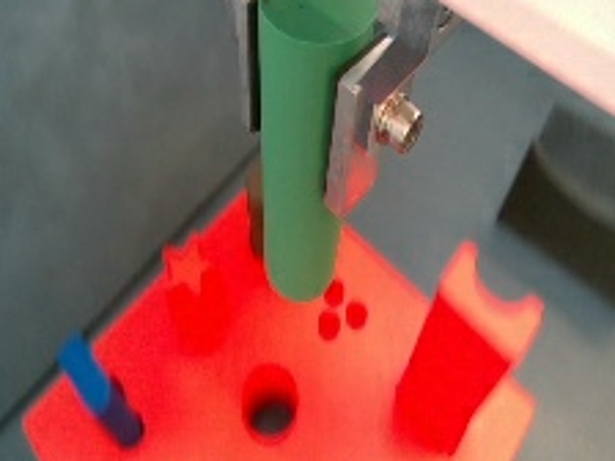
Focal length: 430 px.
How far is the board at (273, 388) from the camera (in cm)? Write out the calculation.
Physical span ≈ 30.2 cm
Edges: (50, 388), (520, 388)
Span in the image = 520 - 50 = 470 px
Depth = focal length × physical span / span in the image = 430 × 30.2 / 470 = 27.6 cm
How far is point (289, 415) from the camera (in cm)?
31.2
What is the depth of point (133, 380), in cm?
28.0
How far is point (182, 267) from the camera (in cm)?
25.7
